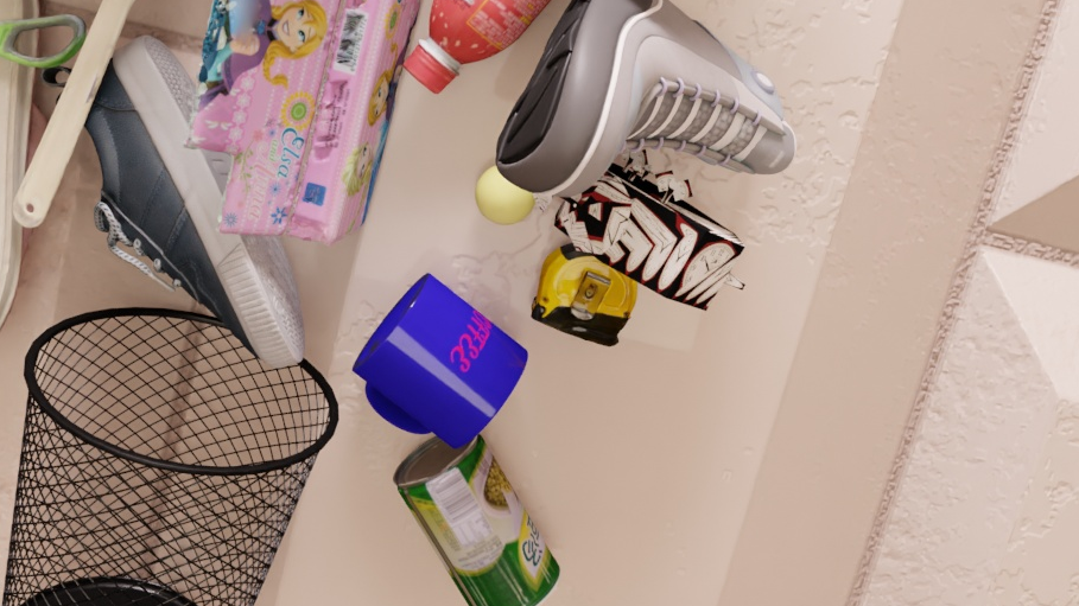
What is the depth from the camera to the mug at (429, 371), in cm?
71.7
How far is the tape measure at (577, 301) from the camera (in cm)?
72.2
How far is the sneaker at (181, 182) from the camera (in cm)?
68.5
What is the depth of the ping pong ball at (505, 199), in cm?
70.8
